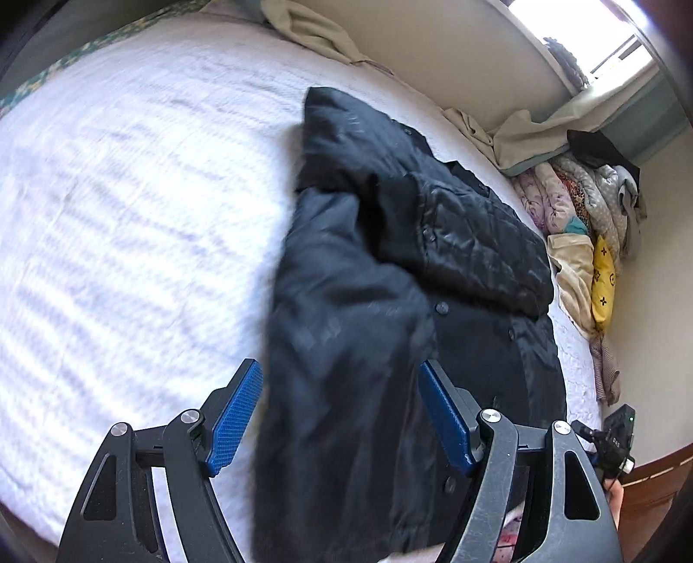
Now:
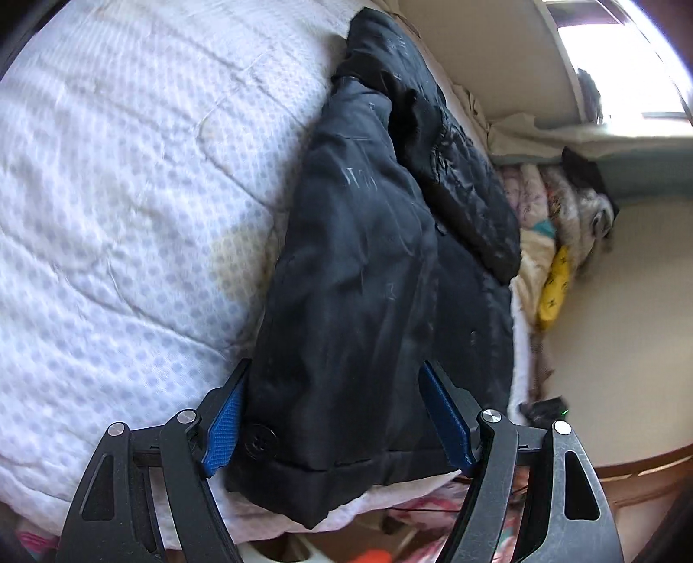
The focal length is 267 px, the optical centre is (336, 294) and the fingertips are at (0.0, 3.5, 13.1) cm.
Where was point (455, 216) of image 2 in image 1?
[459, 283]
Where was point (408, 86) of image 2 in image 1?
[368, 171]
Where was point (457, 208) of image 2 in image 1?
[458, 275]
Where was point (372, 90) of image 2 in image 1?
[332, 195]
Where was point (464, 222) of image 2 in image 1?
[470, 285]
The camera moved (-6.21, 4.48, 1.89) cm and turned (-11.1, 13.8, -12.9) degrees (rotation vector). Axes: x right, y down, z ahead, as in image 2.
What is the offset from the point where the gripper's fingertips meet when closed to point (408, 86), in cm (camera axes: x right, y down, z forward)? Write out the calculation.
Same point in image 1: (368, 171)
Lens distortion: too large to triangulate
Depth by eye ≈ 19.4 cm
Right of the camera ≈ 6.9 cm
Down from the camera ≈ -20.1 cm
Offset = (right, down, depth) - fingertips = (6.9, -20.1, 19.4) - (0.0, 3.5, 13.1) = (6.9, -23.6, 6.3) cm
Between the fingers? no
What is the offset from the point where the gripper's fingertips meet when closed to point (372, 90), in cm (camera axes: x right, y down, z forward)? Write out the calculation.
Same point in image 1: (332, 195)
Lens distortion: too large to triangulate
Depth by eye ≈ 17.9 cm
Right of the camera ≈ 3.1 cm
Down from the camera ≈ -17.6 cm
Offset = (right, down, depth) - fingertips = (3.1, -17.6, 17.9) - (0.0, 3.5, 13.1) = (3.1, -21.1, 4.8) cm
Between the fingers? no
